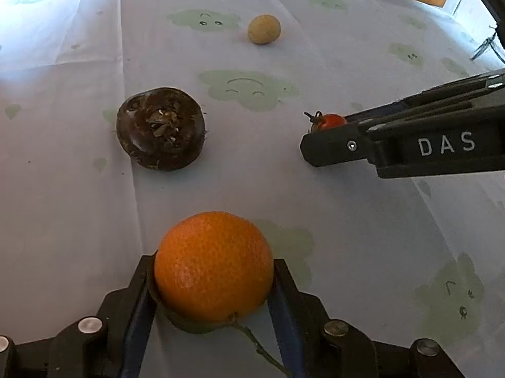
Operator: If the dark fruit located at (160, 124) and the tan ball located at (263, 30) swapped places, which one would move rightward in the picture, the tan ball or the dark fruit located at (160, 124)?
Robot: the dark fruit
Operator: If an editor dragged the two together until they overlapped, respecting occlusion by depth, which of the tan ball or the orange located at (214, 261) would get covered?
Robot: the tan ball
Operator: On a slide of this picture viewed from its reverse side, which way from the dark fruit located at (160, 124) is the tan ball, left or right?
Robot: left
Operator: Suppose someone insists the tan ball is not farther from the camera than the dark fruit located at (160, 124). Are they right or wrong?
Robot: wrong
